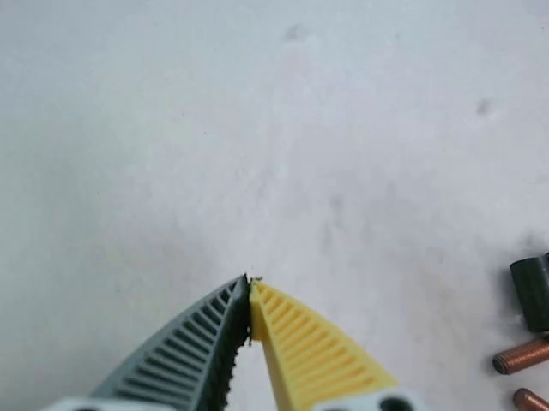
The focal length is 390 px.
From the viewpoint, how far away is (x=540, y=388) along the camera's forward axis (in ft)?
0.619

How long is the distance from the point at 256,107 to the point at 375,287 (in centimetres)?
14.0

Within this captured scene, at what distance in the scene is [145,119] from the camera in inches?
10.31

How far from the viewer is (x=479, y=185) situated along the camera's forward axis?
23.6 centimetres

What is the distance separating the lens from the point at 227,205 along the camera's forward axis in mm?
232

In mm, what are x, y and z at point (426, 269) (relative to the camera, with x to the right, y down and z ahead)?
(83, 34, 213)

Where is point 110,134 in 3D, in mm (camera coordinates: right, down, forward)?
(-111, -49, 261)

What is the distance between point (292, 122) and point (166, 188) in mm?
92

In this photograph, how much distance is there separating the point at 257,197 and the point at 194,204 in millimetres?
38

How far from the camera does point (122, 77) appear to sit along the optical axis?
10.99 inches

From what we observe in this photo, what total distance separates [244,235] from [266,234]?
1.2 cm

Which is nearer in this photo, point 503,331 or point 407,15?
point 503,331

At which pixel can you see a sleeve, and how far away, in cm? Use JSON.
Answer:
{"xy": [533, 294], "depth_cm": 19.9}

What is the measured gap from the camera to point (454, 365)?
193mm

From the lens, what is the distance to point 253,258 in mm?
219

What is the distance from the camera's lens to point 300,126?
256mm
